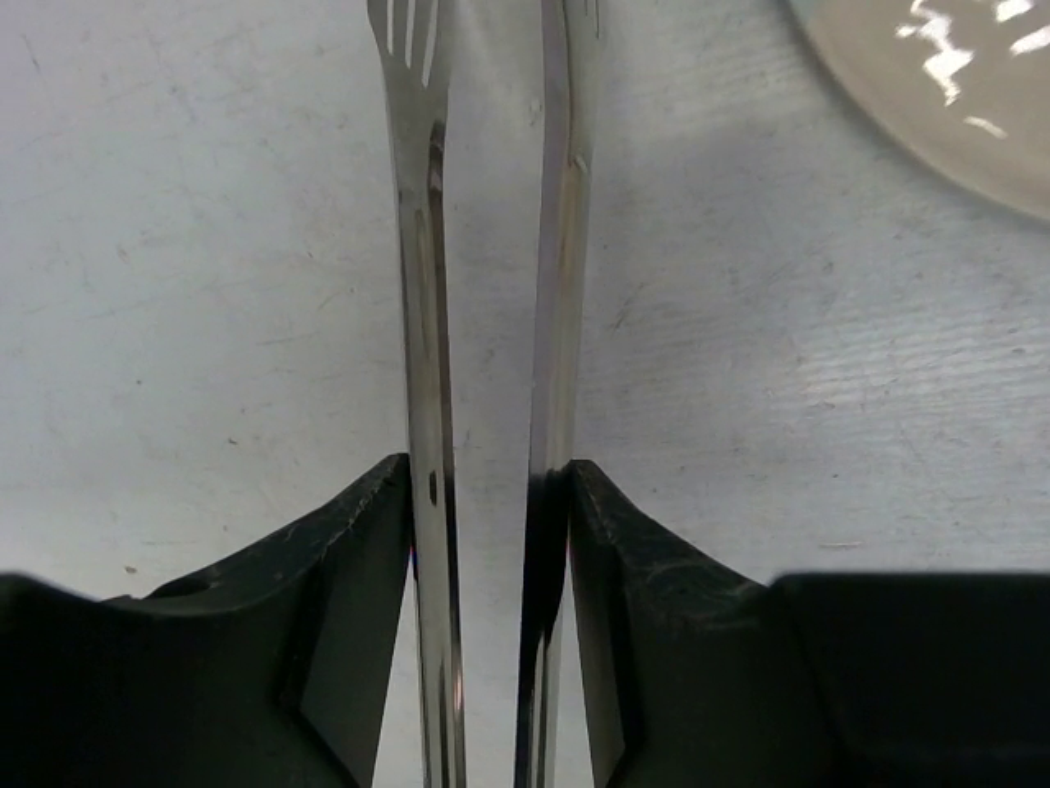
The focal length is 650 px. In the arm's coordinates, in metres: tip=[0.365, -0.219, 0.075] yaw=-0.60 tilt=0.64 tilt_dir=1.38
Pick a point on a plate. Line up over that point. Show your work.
Plate: pixel (949, 74)
Going straight down, the gripper lands at: (549, 400)
Error right in the picture ~ 0.092 m
Error up in the picture ~ 0.087 m
Picture right, in the arm's axes = (cos(yaw), sin(yaw)) = (cos(-0.60), sin(-0.60)) = (0.825, -0.565)
Picture up, in the arm's axes = (-sin(yaw), cos(yaw)) = (0.565, 0.825)
Move = error right * picture right + error up * picture up = 0.092 * (0.825, -0.565) + 0.087 * (0.565, 0.825) = (0.125, 0.020) m
Target = tip + move = (0.365, -0.219) + (0.125, 0.020) = (0.490, -0.199) m
Distance to move = sqrt(0.125**2 + 0.020**2) = 0.127 m
Lined up already (within 0.02 m)? 0.127 >= 0.02, so no
